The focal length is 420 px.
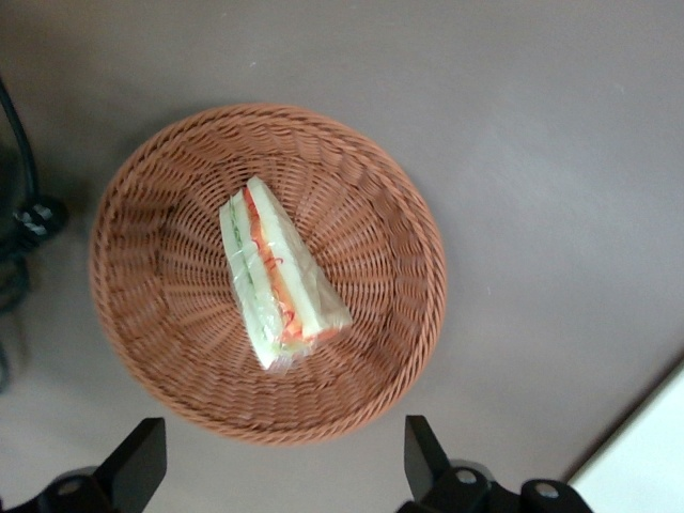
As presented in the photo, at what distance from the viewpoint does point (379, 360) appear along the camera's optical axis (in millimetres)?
381

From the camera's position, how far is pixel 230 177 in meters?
0.36

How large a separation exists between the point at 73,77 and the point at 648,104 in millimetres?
484

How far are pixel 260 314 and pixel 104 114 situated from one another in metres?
0.23

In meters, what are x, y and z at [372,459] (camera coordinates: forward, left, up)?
(0.445, -0.030, -0.213)

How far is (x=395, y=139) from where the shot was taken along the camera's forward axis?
35.5 cm

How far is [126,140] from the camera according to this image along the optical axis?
36.6 cm

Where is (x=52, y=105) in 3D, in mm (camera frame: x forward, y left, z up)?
(361, 255, 137)

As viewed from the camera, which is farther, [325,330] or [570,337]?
[570,337]

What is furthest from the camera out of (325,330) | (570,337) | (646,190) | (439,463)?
(570,337)

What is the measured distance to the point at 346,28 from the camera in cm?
33.5

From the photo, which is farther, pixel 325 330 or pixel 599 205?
pixel 599 205

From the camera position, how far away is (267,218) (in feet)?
1.11

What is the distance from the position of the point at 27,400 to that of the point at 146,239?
25.0 cm

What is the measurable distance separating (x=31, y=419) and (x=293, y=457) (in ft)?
0.94

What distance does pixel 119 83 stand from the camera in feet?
1.16

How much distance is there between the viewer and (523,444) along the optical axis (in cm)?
43.2

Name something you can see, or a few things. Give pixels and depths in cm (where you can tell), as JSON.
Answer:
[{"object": "basket", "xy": [150, 321], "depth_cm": 37.3}, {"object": "clear-wrapped sandwich", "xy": [276, 276]}]
